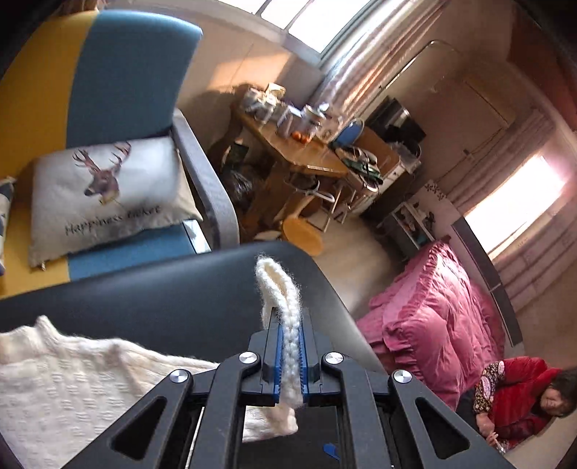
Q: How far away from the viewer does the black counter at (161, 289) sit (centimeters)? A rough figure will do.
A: 31 centimetres
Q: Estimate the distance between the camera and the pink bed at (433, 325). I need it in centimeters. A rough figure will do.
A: 70 centimetres
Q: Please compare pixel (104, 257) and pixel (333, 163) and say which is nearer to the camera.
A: pixel (104, 257)
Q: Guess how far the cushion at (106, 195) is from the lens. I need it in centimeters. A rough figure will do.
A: 42 centimetres
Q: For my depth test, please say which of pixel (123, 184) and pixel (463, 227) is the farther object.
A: pixel (463, 227)
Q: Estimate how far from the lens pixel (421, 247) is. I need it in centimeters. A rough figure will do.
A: 212 centimetres
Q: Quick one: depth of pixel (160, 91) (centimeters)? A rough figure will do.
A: 52 centimetres
